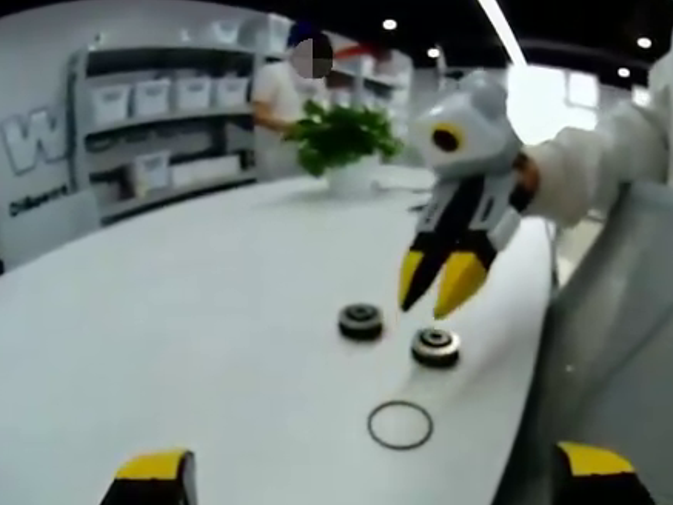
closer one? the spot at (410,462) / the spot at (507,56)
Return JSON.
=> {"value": "spot at (410,462)"}
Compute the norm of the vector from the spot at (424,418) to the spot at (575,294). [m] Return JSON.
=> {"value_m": 0.25}
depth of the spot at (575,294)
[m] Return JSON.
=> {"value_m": 0.30}
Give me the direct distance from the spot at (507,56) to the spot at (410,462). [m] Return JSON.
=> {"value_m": 5.74}
